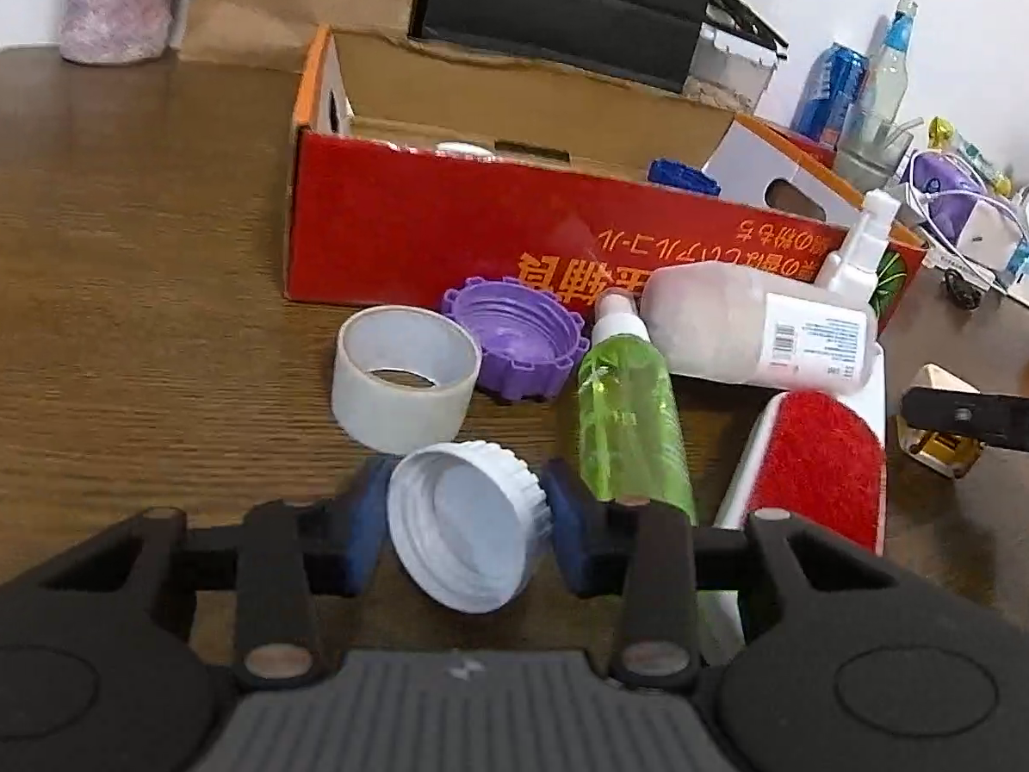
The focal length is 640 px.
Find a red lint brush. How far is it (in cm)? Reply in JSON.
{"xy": [813, 469], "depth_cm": 18.0}
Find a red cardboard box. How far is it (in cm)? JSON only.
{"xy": [473, 231], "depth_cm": 23.7}
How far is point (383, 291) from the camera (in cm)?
24.7
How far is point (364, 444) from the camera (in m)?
0.190
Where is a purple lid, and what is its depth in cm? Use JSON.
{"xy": [512, 333], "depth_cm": 23.0}
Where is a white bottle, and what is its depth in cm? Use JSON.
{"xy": [757, 326], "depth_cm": 20.6}
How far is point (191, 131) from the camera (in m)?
0.369
